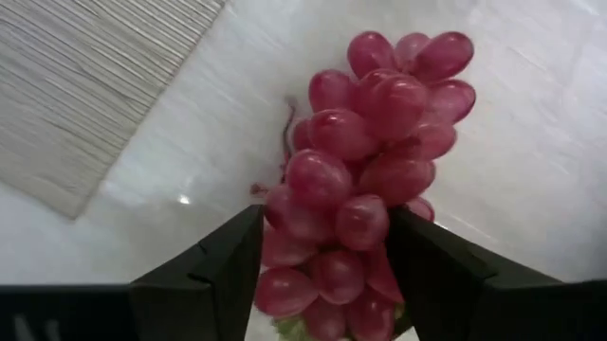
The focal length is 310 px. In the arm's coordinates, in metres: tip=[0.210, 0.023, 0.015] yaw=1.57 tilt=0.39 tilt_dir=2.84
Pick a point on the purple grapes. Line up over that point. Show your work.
Purple grapes: pixel (365, 152)
Going straight down, the gripper lands at: (330, 219)
Error right in the image ≈ 0.011 m
Error up in the image ≈ 0.024 m
Image right, in the arm's axes = (cos(yaw), sin(yaw)) = (cos(1.57), sin(1.57)) = (0.001, 1.000)
Image up, in the arm's axes = (-sin(yaw), cos(yaw)) = (-1.000, 0.001)
Move = error right × image right + error up × image up = 0.011 × (0.001, 1.000) + 0.024 × (-1.000, 0.001) = (-0.024, 0.011) m
Goal = tip + move = (0.210, 0.023) + (-0.024, 0.011) = (0.186, 0.034) m
Length of the move = √((-0.024)² + 0.011²) = 0.026 m
Lined up before moving (within 0.02 m)? 0.026 ≥ 0.02, so no
